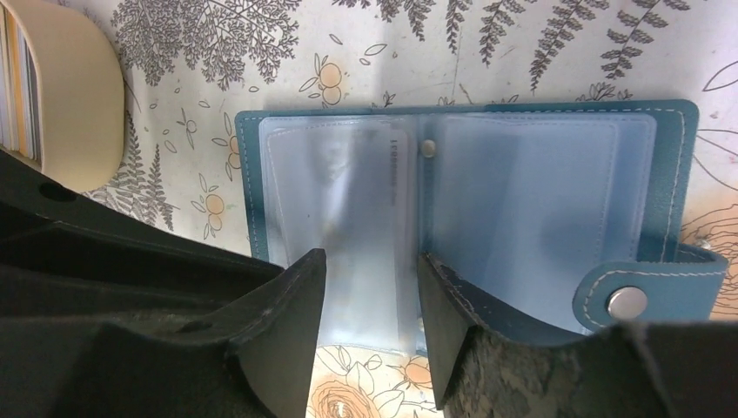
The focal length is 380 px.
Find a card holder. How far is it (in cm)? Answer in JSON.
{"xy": [531, 191], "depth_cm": 12.7}
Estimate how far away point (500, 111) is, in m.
0.129
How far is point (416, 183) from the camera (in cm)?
14.3
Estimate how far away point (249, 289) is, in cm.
13.2
